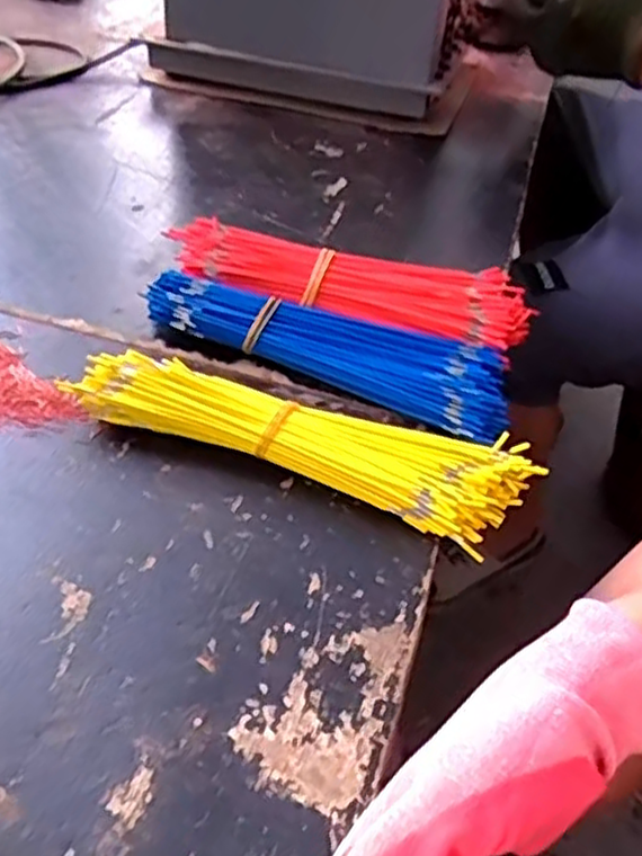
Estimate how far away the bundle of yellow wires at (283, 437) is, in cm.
46.8
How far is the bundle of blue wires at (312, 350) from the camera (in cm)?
53.4
